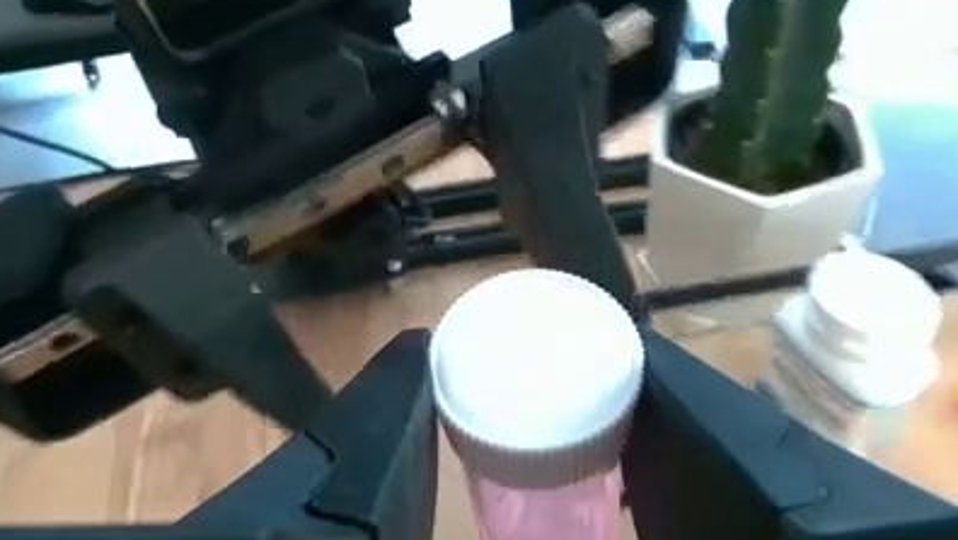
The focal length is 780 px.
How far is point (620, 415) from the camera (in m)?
0.09
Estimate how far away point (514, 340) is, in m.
0.10
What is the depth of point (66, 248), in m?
0.15
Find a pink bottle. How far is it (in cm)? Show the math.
Pixel: (538, 444)
Edge pixels: (446, 433), (619, 458)
Span in pixels = sqrt((619 - 446)**2 + (458 - 433)**2) = 175 px
Physical span ~ 2.0 cm
Depth = focal length * physical span / span in pixels = 780 * 2.0 / 175 = 8.9 cm
